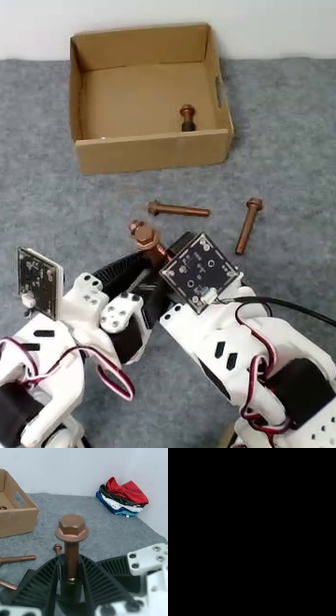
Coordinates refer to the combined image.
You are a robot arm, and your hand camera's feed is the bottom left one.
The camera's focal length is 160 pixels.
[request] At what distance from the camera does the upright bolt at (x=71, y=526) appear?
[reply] 93 mm
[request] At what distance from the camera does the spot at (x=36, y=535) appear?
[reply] 377 mm
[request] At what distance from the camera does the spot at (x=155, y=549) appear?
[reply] 131 mm
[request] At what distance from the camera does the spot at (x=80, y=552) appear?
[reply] 388 mm
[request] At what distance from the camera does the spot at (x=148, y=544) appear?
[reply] 565 mm
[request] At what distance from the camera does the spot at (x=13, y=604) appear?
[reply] 74 mm
